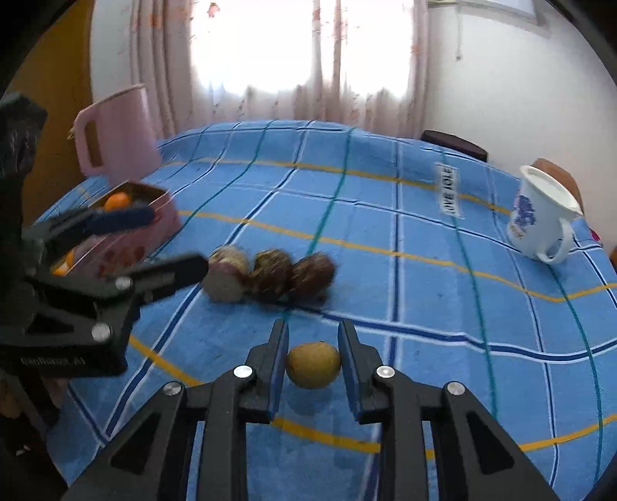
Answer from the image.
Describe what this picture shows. A black gripper is positioned around a small yellowish round fruit on a table with a blue checked cloth, with brownish round items, a basket and pitchers nearby.
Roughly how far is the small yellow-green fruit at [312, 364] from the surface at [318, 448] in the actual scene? About 5 centimeters.
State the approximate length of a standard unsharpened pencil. A standard unsharpened pencil is about 19 centimetres long.
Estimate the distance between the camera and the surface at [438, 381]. About 12 centimeters.
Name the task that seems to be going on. Picking up a small round fruit
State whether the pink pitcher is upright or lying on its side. Upright
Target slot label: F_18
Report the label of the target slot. F_18
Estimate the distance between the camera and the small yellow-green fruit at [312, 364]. About 10 centimeters.
